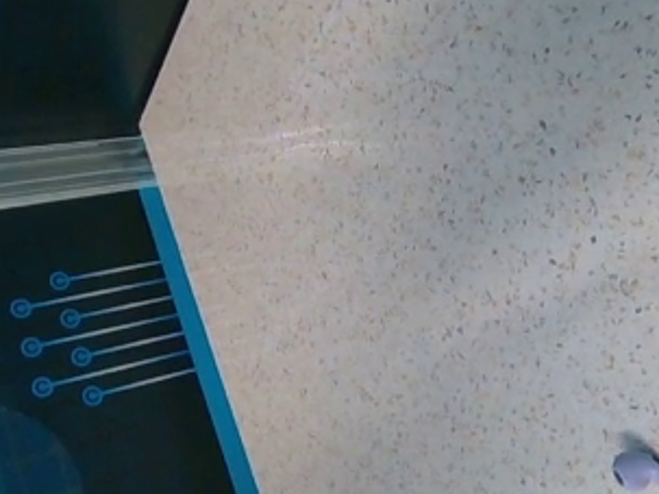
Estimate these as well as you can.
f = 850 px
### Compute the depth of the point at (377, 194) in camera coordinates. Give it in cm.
Close to 46.8 cm.

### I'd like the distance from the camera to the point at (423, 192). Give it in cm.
Maybe 43.2 cm.

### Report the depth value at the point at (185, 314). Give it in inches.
Maybe 31.0 in.

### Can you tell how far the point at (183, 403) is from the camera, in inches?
Depth: 30.5 in.

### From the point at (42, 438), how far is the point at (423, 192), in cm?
roughly 44.5 cm

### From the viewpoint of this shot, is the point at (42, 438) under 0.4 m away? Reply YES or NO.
NO

